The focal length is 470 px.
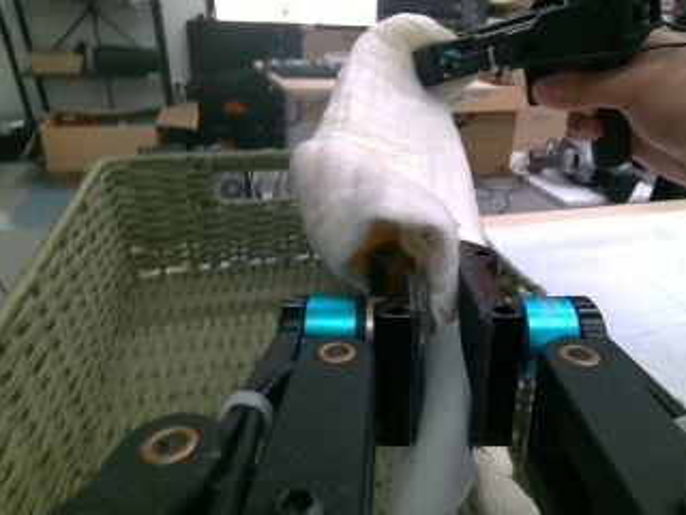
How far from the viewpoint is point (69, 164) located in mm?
2371

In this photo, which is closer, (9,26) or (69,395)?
(69,395)

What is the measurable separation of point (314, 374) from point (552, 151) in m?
2.932

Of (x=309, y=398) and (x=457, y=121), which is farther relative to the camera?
(x=457, y=121)

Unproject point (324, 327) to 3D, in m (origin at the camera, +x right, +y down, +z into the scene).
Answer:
(-0.003, 0.013, 0.085)

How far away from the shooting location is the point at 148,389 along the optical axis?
331mm

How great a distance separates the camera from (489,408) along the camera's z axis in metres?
0.084

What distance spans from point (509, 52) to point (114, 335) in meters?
0.341

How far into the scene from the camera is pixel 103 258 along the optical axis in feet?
1.190

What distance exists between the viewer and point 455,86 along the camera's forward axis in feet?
0.949

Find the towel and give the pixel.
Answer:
(386, 159)

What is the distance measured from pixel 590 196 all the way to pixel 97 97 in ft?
9.655

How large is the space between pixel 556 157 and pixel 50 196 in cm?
263.9

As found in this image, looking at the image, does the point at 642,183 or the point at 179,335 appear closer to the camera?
the point at 179,335

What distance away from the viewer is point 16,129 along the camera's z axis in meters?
2.670

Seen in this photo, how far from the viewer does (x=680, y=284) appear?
1.540ft

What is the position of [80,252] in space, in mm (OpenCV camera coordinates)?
(-169, -4, 316)

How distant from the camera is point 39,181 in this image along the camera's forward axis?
2.511m
